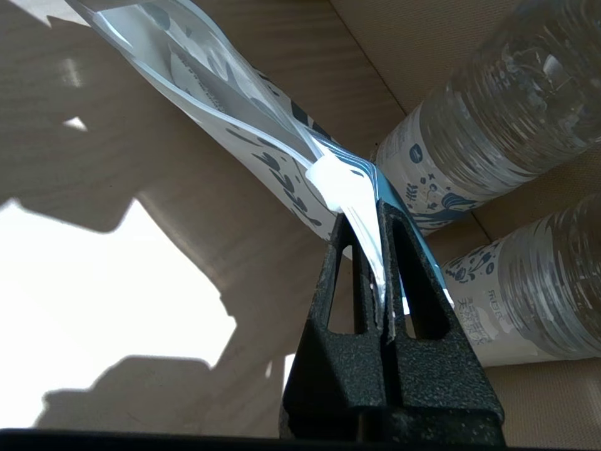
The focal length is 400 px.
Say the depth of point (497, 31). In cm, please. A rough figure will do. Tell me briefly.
Relative to the camera, point (497, 31) sits at a depth of 17 cm.

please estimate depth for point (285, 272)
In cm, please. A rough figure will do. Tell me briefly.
The z-distance from the camera to point (285, 272) is 24 cm.

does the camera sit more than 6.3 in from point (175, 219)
yes

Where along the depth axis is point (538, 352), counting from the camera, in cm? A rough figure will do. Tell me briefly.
The depth of point (538, 352) is 18 cm.

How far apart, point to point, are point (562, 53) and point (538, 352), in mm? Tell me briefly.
The Euclidean distance from point (562, 53) to point (538, 352) measures 134 mm.

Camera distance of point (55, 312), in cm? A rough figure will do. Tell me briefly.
The distance between the lens and point (55, 312) is 19 cm.

